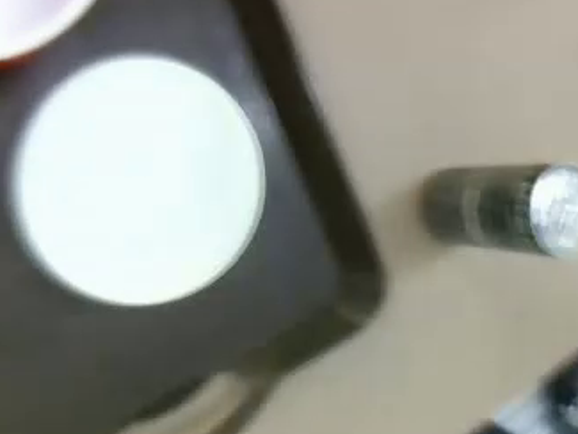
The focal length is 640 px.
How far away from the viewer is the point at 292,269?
366mm

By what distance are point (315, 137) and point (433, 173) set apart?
87 millimetres

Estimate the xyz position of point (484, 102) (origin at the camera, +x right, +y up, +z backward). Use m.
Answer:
(0.127, 0.077, -0.408)

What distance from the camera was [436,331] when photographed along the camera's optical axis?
407 mm

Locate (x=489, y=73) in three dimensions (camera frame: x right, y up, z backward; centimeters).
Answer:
(13.2, 9.7, -40.8)

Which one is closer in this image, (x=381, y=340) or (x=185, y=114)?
(x=185, y=114)

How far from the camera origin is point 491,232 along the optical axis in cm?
33.7

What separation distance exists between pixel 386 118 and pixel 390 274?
0.095 meters

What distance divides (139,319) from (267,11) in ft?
0.589

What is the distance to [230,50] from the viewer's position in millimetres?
345

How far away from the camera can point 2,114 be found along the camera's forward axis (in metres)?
0.303

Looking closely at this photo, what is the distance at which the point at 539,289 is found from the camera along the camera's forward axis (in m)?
0.437

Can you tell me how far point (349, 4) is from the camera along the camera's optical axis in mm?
369

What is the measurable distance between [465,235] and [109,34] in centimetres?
22.8

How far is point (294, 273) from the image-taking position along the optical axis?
366 mm

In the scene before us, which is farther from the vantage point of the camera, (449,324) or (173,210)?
(449,324)

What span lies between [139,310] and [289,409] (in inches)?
4.32

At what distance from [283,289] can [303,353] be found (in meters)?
0.040

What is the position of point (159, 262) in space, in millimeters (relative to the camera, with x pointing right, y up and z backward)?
(-58, -20, -283)

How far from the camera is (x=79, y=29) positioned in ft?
1.034
